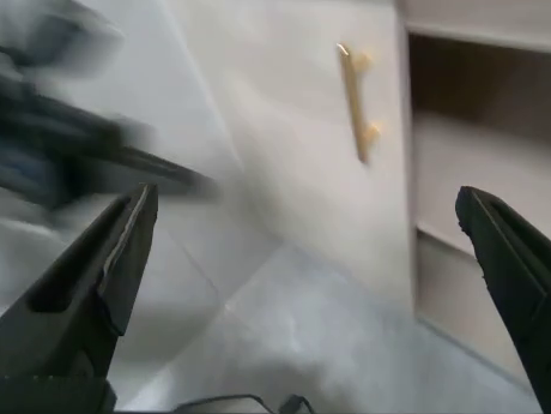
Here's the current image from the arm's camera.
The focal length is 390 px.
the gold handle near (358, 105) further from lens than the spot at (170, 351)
no
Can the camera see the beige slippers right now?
no
